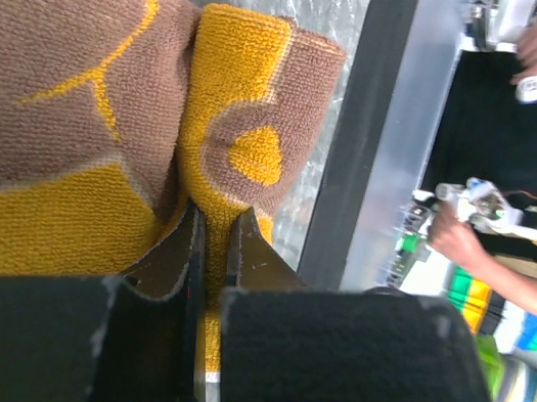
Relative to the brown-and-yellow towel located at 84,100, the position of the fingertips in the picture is lower.
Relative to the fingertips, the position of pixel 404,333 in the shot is lower.
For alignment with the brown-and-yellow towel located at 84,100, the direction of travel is left.
